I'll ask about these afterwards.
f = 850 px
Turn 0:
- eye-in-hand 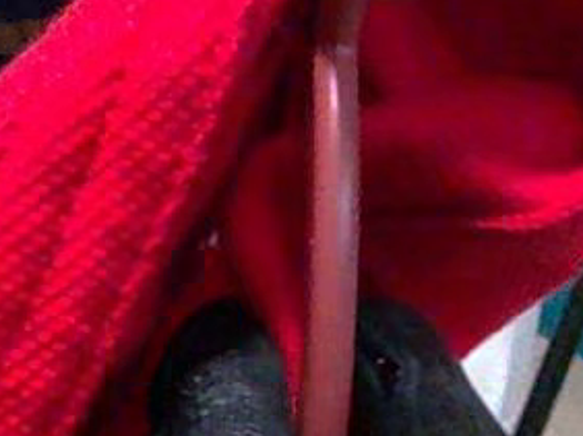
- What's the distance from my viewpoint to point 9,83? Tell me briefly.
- It's roughly 75 millimetres from the lens.
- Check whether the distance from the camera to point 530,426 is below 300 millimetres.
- no
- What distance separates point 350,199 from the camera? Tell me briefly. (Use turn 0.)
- The depth is 77 millimetres.
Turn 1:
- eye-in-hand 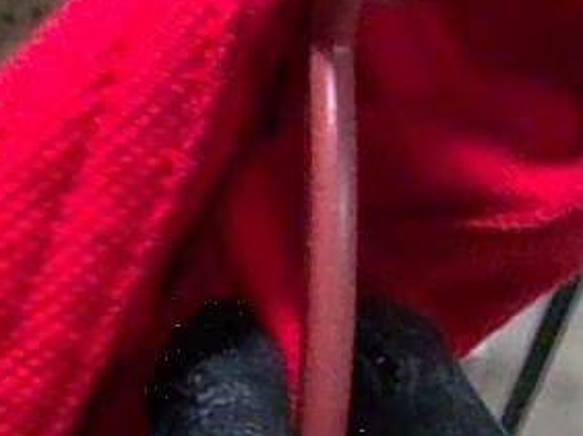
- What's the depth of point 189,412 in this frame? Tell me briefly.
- Approximately 68 millimetres.
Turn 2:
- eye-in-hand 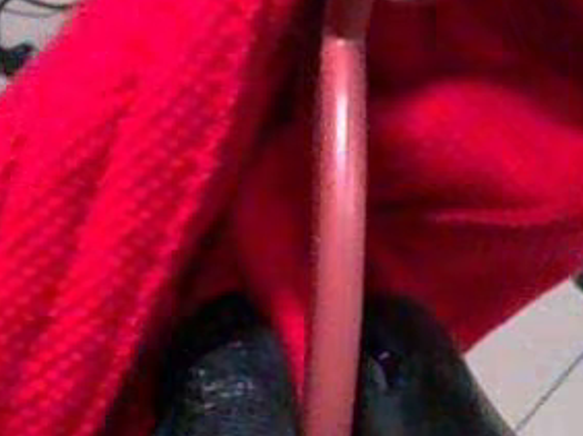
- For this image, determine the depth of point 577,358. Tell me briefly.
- I'd say 850 millimetres.
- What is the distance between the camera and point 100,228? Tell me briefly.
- Looks like 67 millimetres.
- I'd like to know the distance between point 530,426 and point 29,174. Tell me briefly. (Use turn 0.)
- Best guess: 755 millimetres.
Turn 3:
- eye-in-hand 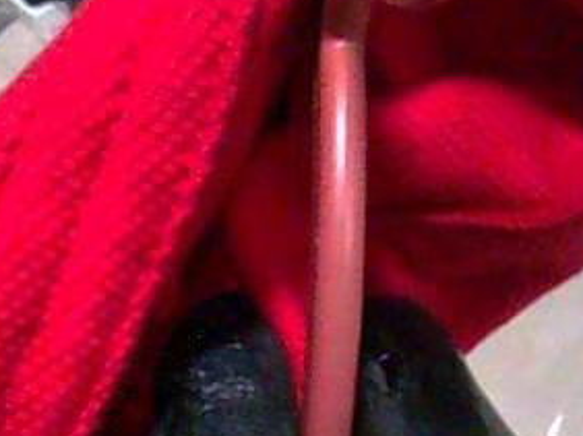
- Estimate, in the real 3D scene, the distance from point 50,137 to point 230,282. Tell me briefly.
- Around 25 millimetres.
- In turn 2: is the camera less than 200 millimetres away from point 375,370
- yes
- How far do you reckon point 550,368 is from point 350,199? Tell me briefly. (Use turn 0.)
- Close to 700 millimetres.
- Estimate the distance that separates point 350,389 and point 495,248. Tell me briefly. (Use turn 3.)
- Just about 27 millimetres.
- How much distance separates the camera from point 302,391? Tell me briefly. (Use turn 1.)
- About 73 millimetres.
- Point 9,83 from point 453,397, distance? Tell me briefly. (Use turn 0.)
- Estimated: 48 millimetres.
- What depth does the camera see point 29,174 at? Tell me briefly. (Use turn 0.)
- Approximately 68 millimetres.
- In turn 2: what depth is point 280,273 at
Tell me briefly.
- Maybe 85 millimetres.
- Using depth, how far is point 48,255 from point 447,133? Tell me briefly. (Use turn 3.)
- Looks like 41 millimetres.
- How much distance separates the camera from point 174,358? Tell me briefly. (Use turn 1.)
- 74 millimetres.
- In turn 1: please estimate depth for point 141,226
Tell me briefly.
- Maybe 70 millimetres.
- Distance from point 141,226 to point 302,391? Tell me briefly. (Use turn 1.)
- Looks like 20 millimetres.
